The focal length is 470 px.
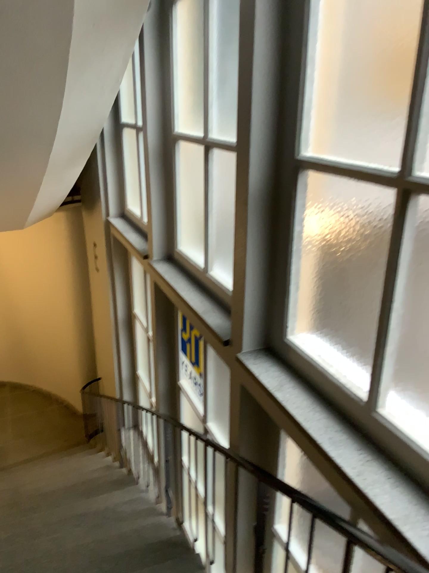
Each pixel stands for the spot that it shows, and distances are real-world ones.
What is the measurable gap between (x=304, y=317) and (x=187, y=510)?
189 cm

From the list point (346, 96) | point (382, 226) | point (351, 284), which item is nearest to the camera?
point (382, 226)

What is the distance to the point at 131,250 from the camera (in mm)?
4414

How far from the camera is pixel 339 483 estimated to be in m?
1.71

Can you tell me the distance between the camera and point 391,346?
5.57ft

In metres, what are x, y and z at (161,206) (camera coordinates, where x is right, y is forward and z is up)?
(-0.42, 3.77, 0.59)

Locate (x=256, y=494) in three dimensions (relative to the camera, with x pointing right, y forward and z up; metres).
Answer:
(0.22, 2.39, -1.08)

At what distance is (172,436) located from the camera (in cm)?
424

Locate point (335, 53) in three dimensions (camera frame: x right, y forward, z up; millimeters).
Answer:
(515, 2012, 958)

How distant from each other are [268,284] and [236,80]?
3.11ft

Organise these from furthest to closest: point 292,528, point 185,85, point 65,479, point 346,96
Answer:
point 65,479, point 185,85, point 292,528, point 346,96

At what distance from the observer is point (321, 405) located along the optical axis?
2.04 metres

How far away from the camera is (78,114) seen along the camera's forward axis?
3.09 meters

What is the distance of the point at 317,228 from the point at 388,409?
839mm

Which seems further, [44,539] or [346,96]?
[44,539]

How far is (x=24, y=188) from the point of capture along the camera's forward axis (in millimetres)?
4156

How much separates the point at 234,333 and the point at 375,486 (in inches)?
41.7

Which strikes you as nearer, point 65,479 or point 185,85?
point 185,85

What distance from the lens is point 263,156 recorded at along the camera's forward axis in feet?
6.96

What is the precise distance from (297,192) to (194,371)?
199 cm

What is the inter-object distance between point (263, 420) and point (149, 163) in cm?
213

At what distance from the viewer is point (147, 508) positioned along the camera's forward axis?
3.90m

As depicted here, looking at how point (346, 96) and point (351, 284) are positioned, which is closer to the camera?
point (351, 284)
